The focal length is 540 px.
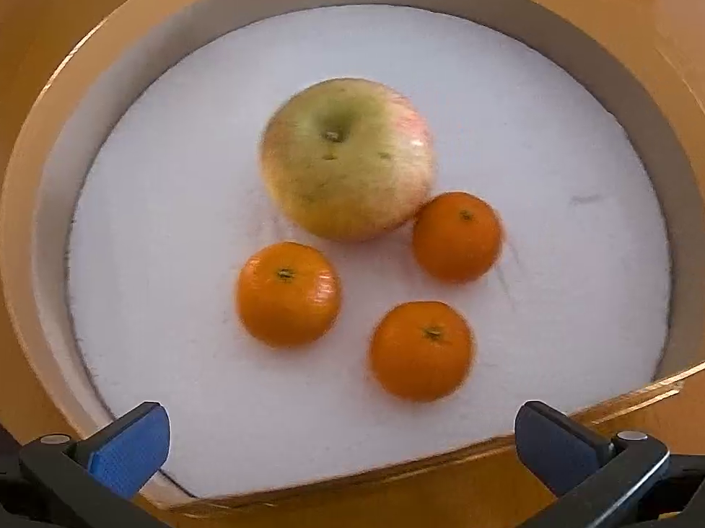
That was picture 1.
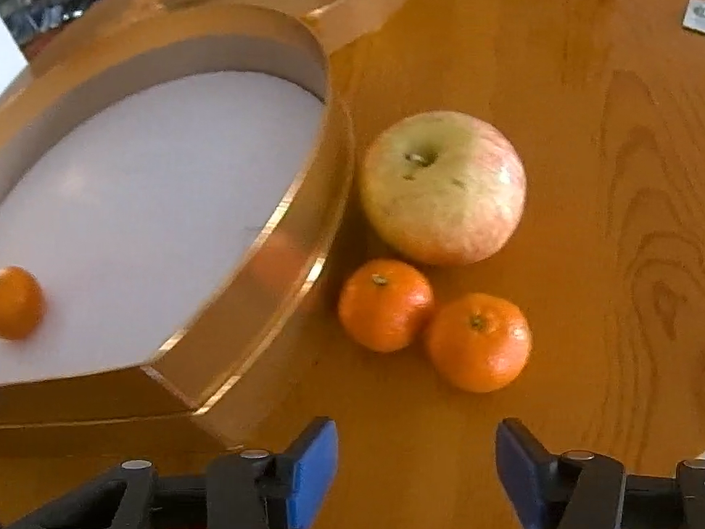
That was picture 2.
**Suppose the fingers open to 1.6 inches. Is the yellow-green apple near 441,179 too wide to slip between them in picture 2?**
Yes.

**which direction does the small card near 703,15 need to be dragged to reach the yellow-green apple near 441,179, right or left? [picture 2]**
Left.

